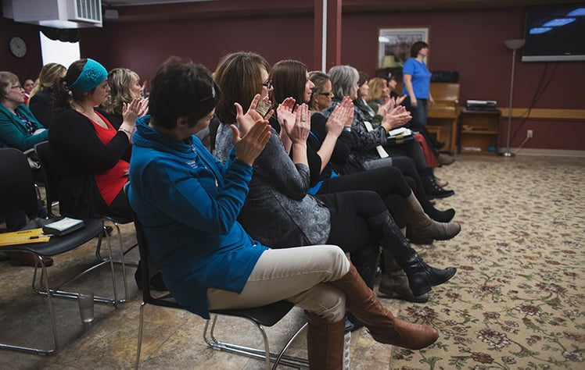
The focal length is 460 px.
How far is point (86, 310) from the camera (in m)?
2.217
